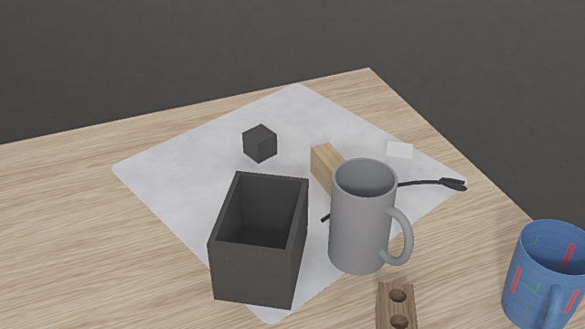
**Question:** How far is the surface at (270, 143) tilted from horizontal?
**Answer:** 89 deg

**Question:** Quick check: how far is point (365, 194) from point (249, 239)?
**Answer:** 0.147 metres

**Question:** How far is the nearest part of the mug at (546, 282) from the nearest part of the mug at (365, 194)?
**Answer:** 0.097 metres

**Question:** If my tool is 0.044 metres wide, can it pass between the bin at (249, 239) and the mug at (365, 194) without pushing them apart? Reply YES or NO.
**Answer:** NO

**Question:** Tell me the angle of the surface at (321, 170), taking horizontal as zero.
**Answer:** 90 deg

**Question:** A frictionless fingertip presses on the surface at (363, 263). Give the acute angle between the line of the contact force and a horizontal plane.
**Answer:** 0 deg

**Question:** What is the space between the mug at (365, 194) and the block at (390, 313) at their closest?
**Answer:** 0.028 metres

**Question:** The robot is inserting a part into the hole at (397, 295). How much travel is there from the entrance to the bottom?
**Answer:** 0.017 metres

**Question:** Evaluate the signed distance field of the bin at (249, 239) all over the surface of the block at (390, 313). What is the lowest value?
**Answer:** 0.087 metres

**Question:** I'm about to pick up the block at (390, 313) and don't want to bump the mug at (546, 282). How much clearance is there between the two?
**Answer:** 0.097 metres

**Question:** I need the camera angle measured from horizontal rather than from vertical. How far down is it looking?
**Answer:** 38 deg

